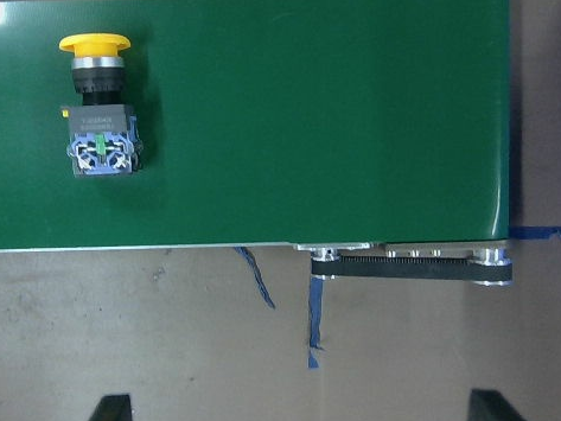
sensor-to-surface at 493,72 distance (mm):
340
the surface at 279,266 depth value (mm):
411
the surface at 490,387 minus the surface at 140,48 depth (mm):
96
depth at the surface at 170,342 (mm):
412
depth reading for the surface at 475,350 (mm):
422
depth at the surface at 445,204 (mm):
343
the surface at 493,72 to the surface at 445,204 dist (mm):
85
